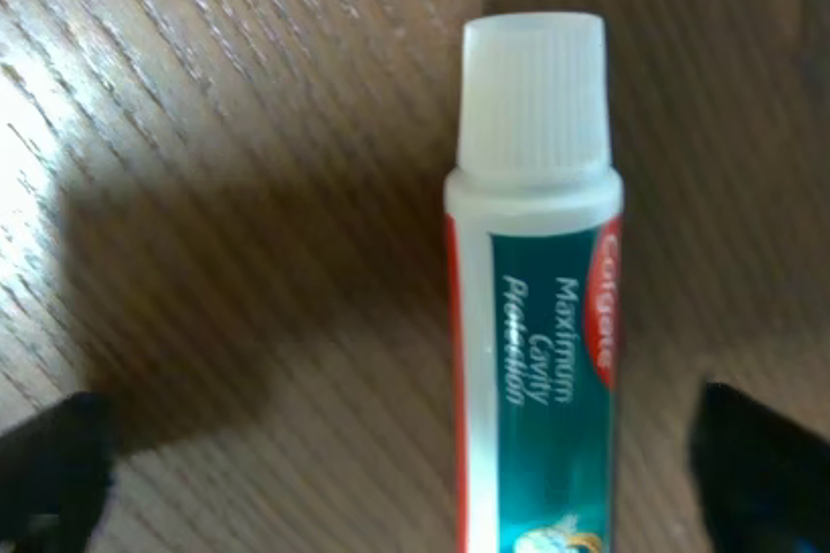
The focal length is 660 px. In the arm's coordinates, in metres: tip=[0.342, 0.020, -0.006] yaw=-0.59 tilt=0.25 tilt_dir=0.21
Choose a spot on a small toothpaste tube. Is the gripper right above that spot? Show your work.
Small toothpaste tube: pixel (533, 185)
Going straight down, the gripper lands at: (370, 383)
Gap right in the image ≈ 0.016 m
Gap up in the image ≈ 0.037 m
Image right, in the arm's axes = (cos(yaw), sin(yaw)) = (cos(-0.59), sin(-0.59)) = (0.831, -0.556)
Image up, in the arm's axes = (-sin(yaw), cos(yaw)) = (0.556, 0.831)
Move = gap right × image right + gap up × image up = 0.016 × (0.831, -0.556) + 0.037 × (0.556, 0.831) = (0.034, 0.022) m
Goal = tip + move = (0.342, 0.020) + (0.034, 0.022) = (0.376, 0.042) m
Distance to move = √(0.034² + 0.022²) = 0.040 m
Lined up (within 0.02 m)? 0.040 ≥ 0.02, so no
